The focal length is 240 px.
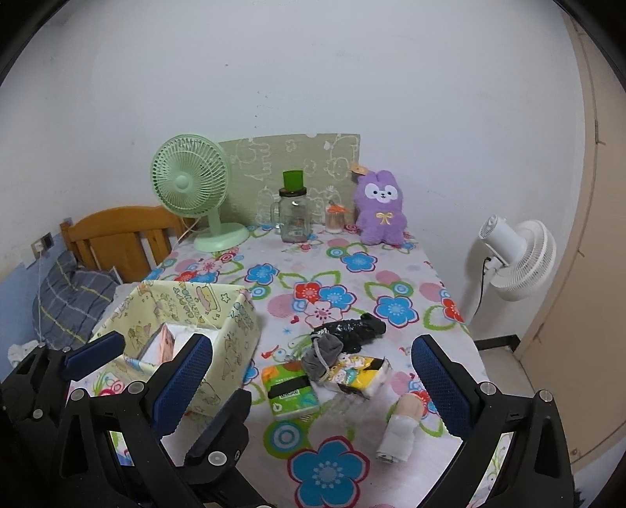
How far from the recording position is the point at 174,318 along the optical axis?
0.358 m

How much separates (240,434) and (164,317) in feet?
1.189

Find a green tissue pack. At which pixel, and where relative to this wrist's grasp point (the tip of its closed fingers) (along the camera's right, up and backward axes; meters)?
(292,391), offset (-0.023, -0.110, -0.129)

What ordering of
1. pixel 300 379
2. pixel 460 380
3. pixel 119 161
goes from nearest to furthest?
1. pixel 460 380
2. pixel 300 379
3. pixel 119 161

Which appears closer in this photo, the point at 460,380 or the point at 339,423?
the point at 460,380

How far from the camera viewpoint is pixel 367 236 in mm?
617

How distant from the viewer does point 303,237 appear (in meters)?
0.649

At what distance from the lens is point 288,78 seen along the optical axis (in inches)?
20.97

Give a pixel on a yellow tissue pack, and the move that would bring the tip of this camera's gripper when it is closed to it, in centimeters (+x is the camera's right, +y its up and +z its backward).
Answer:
(362, 373), offset (5.7, -8.3, -12.0)

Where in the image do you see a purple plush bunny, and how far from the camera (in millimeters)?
(382, 208), 600 millimeters

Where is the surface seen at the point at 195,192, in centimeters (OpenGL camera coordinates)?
(-27.2, 17.7, -50.5)

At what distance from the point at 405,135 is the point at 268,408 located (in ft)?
2.430

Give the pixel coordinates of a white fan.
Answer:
[520, 257]

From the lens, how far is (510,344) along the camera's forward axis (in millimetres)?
1032

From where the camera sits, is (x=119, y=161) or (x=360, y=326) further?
(x=119, y=161)

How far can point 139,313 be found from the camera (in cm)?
31.3

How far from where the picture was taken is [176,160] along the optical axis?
45.8 centimetres

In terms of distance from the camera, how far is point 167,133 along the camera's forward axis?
61.7cm

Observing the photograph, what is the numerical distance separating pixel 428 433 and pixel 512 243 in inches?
25.20

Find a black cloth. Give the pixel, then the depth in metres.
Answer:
[354, 330], 0.320 metres

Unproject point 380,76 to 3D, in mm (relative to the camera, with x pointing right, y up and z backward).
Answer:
(199, 551, -508)

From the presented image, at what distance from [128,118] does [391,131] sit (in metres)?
0.927

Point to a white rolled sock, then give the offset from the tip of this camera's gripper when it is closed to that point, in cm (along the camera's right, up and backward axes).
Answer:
(399,434), offset (9.8, -15.0, -8.0)
